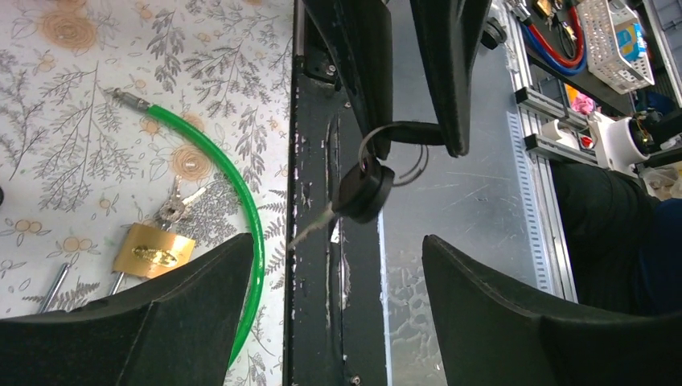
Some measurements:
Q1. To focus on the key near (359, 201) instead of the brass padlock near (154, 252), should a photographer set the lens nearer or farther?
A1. Nearer.

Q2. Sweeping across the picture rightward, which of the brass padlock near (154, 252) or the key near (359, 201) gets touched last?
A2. The key.

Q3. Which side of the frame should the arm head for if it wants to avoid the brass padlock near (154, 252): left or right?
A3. Right.

